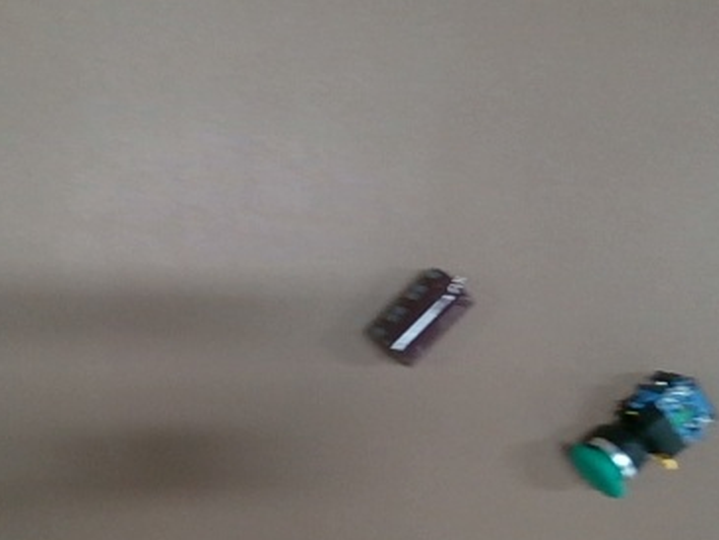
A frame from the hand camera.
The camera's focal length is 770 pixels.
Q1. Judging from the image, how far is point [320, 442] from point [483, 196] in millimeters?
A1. Approximately 169 millimeters

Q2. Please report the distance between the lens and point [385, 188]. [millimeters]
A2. Approximately 438 millimeters

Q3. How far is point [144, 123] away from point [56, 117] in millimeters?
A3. Approximately 47 millimeters

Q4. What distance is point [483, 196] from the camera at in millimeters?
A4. Approximately 451 millimeters

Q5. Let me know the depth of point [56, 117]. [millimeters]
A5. Approximately 397 millimeters

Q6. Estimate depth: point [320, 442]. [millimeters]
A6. Approximately 437 millimeters

